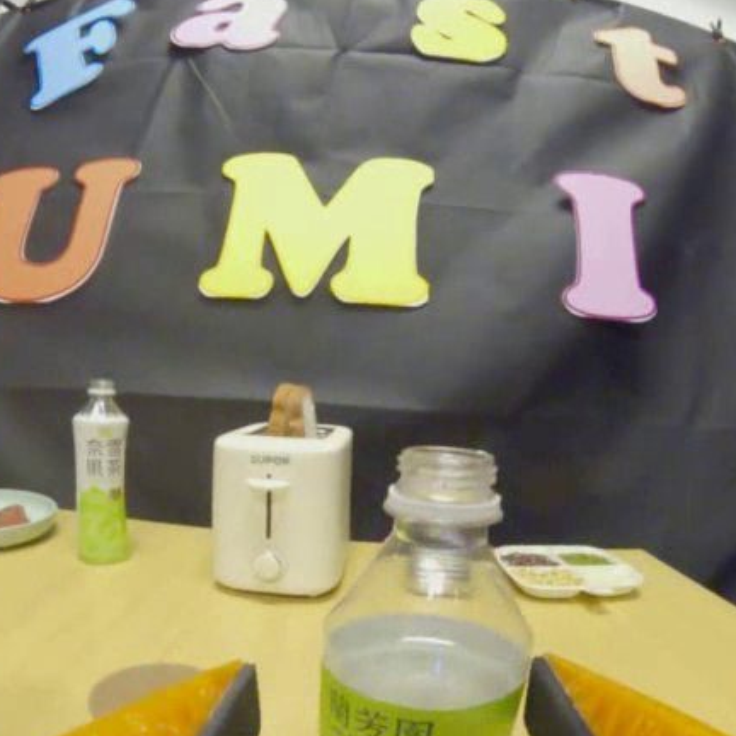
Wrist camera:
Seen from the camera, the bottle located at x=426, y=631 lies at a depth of 132 millimetres.
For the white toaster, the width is 121 millimetres.
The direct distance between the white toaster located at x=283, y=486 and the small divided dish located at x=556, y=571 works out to 305 millimetres.
